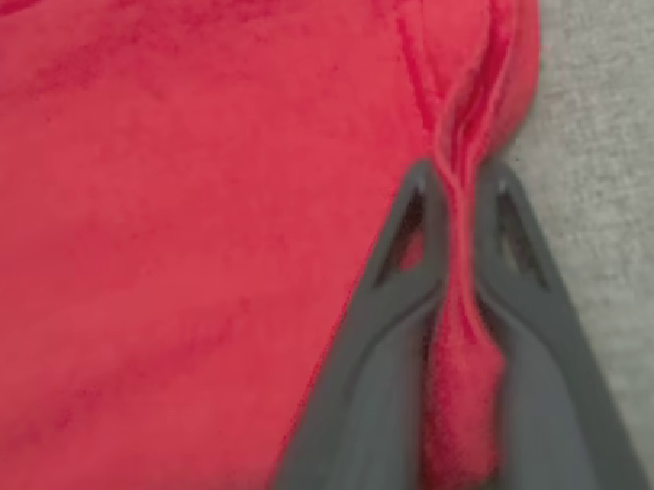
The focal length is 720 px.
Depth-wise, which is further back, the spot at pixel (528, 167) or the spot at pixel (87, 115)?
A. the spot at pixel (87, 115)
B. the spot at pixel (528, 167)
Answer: A
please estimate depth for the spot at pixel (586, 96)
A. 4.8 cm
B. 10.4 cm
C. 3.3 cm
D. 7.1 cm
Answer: B
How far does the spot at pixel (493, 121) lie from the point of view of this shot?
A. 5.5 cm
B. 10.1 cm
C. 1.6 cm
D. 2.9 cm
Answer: B
